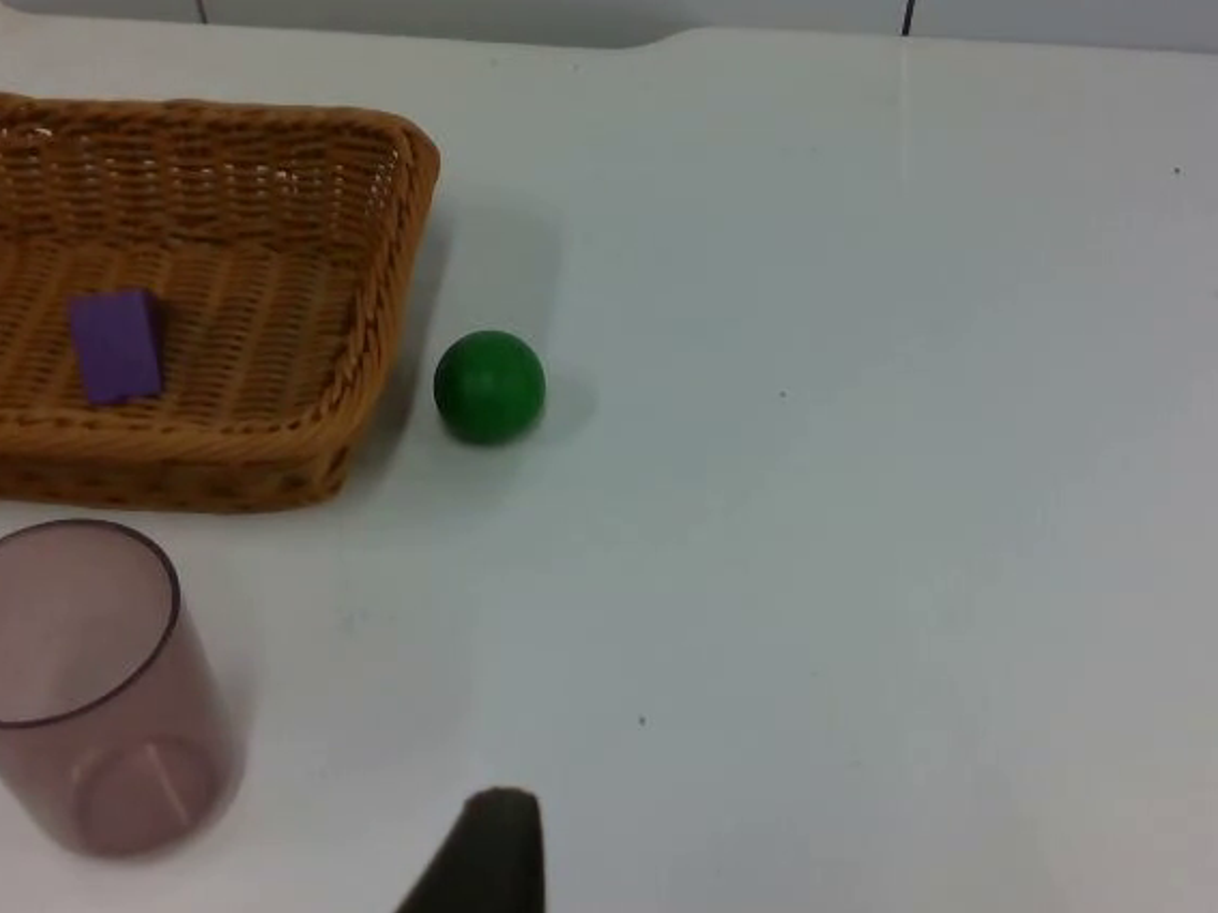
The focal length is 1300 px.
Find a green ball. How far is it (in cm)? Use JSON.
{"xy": [490, 385], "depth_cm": 50.8}
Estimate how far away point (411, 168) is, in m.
0.545
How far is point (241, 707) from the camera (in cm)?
44.8
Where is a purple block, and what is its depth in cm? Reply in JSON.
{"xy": [117, 346], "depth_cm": 51.5}
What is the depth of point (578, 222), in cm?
62.9
